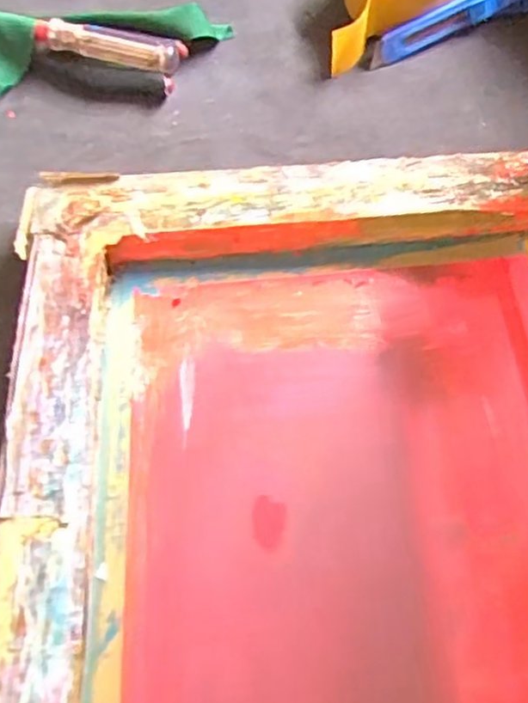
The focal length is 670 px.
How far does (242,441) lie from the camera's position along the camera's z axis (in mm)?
389

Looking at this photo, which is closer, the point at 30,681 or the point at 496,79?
the point at 30,681

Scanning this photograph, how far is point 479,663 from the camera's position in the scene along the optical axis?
0.341 meters

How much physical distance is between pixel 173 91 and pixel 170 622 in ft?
1.090

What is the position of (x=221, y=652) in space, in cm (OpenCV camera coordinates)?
(-2.1, 15.0, 35.3)

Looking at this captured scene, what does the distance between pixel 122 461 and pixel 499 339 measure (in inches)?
8.97

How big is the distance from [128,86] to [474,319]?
0.279m

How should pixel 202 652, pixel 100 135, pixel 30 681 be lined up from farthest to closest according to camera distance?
pixel 100 135 > pixel 202 652 > pixel 30 681

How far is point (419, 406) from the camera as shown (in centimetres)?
38.6

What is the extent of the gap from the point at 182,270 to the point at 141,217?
4.1 cm

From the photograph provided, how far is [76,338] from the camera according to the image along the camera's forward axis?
1.238ft

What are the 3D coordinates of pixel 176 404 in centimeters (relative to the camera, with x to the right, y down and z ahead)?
(-5.0, 3.0, 39.5)

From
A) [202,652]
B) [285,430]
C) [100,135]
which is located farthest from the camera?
[100,135]

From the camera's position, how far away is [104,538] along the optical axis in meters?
0.369

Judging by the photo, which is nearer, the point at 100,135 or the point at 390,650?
the point at 390,650

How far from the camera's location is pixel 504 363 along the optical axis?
1.276 ft

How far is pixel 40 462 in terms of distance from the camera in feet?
1.164

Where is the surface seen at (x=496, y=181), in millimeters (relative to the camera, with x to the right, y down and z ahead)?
(142, -103, 394)

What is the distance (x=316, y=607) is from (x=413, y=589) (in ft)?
0.169

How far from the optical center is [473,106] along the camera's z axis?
1.495 feet

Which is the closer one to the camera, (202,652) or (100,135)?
(202,652)

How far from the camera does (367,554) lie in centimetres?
36.5

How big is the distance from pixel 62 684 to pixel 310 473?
0.152 meters
